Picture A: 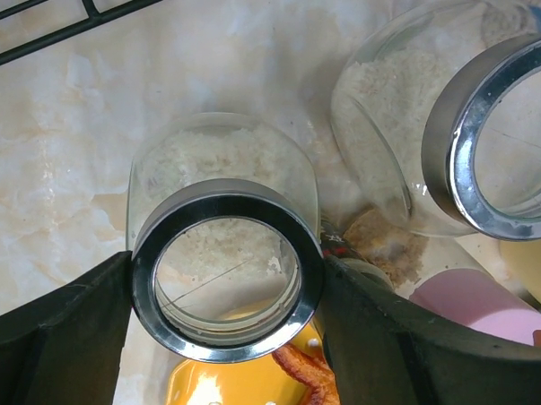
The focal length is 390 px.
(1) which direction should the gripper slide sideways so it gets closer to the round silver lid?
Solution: right
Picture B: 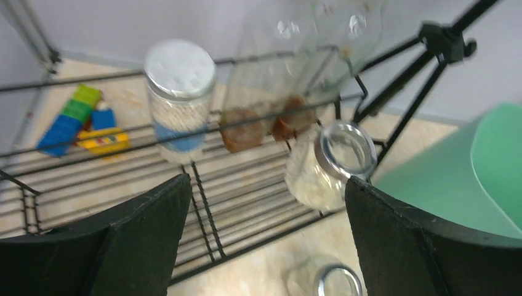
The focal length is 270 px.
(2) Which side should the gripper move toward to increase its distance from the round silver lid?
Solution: right
